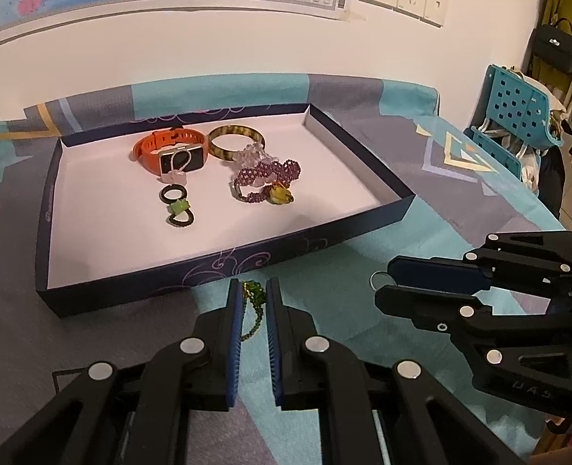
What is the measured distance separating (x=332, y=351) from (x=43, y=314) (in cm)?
18.1

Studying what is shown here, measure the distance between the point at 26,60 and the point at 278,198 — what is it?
337mm

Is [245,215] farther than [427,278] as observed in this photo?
Yes

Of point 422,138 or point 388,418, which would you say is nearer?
point 388,418

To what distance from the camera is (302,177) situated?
28.9 cm

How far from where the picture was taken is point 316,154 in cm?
32.4

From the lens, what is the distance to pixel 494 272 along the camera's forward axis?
0.14m

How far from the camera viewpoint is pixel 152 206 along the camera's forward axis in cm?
22.6

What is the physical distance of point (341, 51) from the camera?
417mm

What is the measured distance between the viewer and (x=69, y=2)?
187 mm

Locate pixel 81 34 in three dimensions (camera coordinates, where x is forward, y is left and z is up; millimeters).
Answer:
(223, 227, 225)

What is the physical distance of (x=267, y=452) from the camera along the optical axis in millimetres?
126

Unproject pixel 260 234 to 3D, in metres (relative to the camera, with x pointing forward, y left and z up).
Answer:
(0.229, 0.020, -0.001)

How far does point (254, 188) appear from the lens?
0.26 metres

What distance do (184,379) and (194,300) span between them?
117mm

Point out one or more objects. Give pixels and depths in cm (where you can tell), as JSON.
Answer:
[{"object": "cloth", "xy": [7, 335]}, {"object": "box", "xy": [201, 277], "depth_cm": 18.3}]

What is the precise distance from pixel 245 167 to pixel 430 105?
0.53 metres

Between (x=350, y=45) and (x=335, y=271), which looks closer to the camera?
(x=335, y=271)
